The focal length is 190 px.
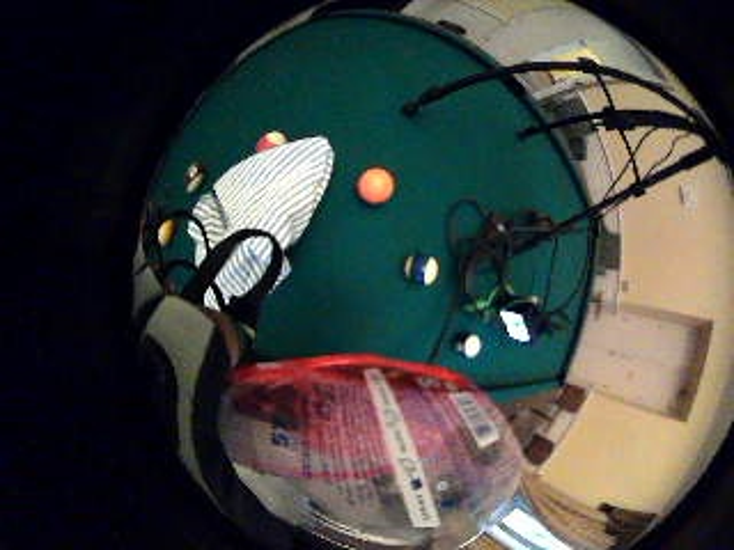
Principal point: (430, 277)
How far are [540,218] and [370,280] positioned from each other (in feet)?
1.570

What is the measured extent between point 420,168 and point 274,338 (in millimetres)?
414

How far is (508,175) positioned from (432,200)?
26.2cm

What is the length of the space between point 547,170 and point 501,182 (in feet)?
0.998

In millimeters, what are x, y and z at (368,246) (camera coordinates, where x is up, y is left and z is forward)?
(52, 104, 302)

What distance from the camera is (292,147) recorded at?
0.601ft

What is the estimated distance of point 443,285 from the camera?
373 millimetres

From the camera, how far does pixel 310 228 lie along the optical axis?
10.05 inches

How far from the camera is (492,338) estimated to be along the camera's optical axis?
45.2cm

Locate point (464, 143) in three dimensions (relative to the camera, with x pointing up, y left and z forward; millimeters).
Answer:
(323, -82, 373)

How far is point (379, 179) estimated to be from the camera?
243 mm

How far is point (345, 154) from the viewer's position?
10.44 inches

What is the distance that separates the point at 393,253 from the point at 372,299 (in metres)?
0.087

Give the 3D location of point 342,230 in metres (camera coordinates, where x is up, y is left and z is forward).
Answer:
(0.077, 0.142, 0.280)

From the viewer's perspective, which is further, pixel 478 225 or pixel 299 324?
pixel 478 225

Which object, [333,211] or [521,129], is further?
[521,129]

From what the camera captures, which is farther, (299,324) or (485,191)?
(485,191)

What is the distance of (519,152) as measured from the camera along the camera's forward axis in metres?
0.460

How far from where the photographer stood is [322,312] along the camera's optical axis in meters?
0.274

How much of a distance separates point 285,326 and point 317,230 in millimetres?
170

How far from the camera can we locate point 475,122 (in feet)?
1.269
